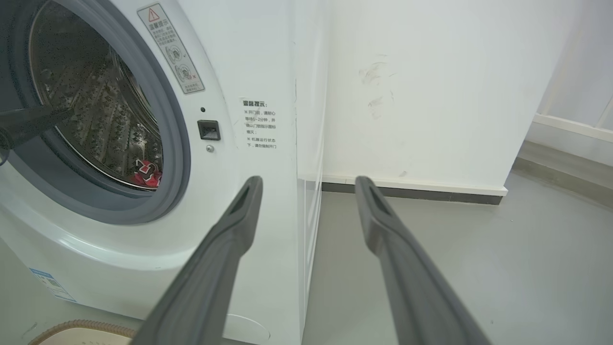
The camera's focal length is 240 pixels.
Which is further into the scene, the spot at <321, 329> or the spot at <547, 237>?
the spot at <547, 237>
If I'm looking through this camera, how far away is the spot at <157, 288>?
16.4 in
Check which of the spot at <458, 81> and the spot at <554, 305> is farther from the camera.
the spot at <458, 81>
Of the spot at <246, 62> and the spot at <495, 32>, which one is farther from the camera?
the spot at <495, 32>
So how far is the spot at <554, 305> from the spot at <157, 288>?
36.0 in
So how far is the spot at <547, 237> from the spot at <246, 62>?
42.2 in
